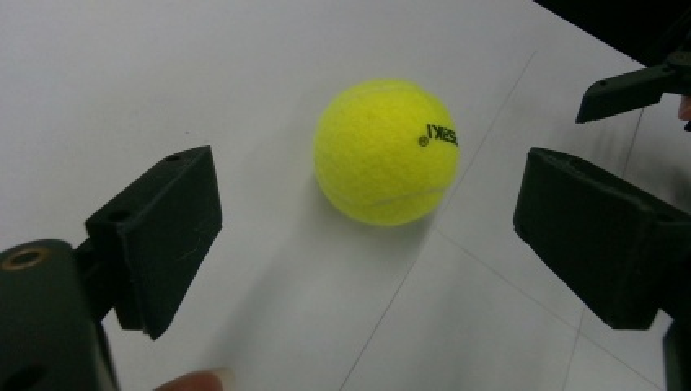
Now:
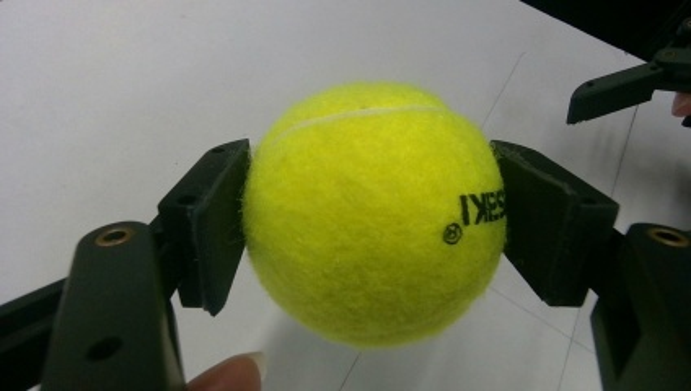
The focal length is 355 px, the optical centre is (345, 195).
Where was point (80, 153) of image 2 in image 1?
[88, 116]
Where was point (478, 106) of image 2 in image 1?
[491, 100]
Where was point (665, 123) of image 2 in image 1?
[666, 129]
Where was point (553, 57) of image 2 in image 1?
[562, 59]
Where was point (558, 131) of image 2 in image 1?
[566, 129]
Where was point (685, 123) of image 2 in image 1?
[687, 127]
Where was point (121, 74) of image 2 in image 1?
[133, 38]
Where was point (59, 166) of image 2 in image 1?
[65, 128]
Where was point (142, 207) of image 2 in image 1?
hidden
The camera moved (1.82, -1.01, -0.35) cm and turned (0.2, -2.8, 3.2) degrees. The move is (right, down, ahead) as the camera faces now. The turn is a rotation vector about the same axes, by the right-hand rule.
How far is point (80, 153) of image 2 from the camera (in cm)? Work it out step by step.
In image 1: (88, 116)
Lens distortion: small
With the camera's turn undone = (88, 116) rotated by (-0.2, 2.8, -3.2) degrees = (110, 133)
Disparity in x = 110 - 80 = 30 px
Pixels from centre = 110 - 345 = -235 px
Depth = (focal length * move right - pixels from centre * move ahead) / disparity = (355 * 1.82 - (-235) * (-0.35)) / 30 = (646.1 - 82.25) / 30 = 563.85 / 30 = 18.8 cm
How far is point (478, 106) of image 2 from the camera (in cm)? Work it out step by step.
In image 1: (491, 100)
Lens distortion: small
With the camera's turn undone = (491, 100) rotated by (-0.2, 2.8, -3.2) degrees = (506, 91)
Disparity in x = 506 - 478 = 28 px
Pixels from centre = 506 - 345 = 161 px
Depth = (focal length * move right - pixels from centre * move ahead) / disparity = (355 * 1.82 - 161 * (-0.35)) / 28 = (646.1 - (-56.35)) / 28 = 702.45 / 28 = 25.1 cm
